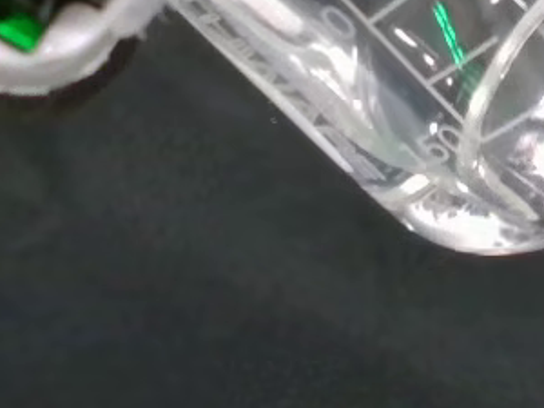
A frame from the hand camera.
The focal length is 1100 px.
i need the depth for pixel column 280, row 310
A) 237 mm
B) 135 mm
A)
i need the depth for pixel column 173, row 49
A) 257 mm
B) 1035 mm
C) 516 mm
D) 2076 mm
A)
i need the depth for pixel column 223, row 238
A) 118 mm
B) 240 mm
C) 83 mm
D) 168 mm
B)
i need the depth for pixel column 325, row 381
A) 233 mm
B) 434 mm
A)
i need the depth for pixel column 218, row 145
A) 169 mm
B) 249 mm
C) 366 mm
B)
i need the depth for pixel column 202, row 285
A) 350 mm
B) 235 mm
B)
